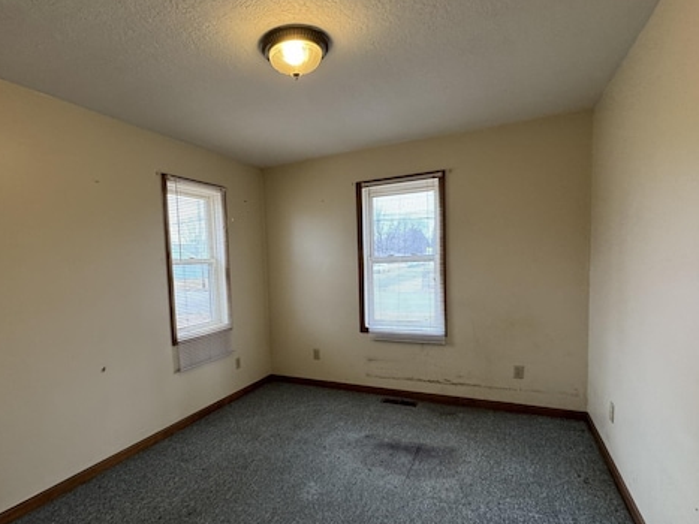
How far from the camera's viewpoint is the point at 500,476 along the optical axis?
8.21 ft

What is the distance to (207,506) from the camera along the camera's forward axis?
2.09m

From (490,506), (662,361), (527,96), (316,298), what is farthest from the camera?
(316,298)

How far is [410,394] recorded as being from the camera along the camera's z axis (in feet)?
12.7

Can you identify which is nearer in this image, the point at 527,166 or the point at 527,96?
the point at 527,96

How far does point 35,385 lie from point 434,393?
3168 millimetres

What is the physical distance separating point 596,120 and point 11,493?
4516 mm

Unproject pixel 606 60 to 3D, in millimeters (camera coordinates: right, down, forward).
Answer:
(1408, -1104, 2535)

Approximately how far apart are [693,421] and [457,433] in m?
1.78

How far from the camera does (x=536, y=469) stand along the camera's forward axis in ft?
8.53

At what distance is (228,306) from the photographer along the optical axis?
3.80m

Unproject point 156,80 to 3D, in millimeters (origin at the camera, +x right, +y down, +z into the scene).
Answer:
(-1119, -1034, 2282)

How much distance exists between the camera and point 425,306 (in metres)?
3.88

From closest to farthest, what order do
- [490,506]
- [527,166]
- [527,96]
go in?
[490,506] → [527,96] → [527,166]

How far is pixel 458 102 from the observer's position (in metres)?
3.02

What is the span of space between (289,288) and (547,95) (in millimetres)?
2801

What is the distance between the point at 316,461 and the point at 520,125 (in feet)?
10.1

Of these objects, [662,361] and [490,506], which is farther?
[490,506]

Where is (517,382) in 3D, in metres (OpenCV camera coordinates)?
(1.42, 1.06, 3.58)

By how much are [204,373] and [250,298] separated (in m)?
0.98

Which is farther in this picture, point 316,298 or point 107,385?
point 316,298

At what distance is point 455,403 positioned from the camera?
3.71 metres

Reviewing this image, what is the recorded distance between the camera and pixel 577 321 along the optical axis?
135 inches
